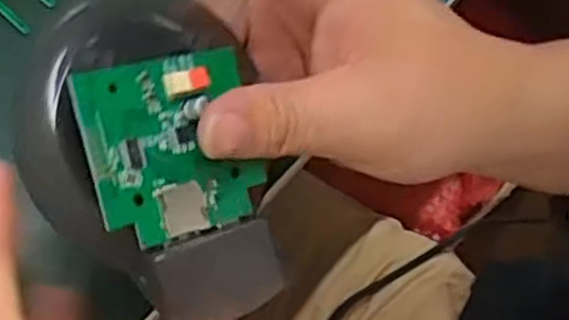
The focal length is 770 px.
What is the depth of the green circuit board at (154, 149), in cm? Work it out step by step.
Endpoints: (146, 59), (191, 238)
Physical size: about 5.5 cm
Apparent size = sqrt((191 - 146)^2 + (238 - 59)^2) = 185 px
Distance from the camera = focal length * physical size / apparent size = 770 * 5.5 / 185 = 22.9 cm
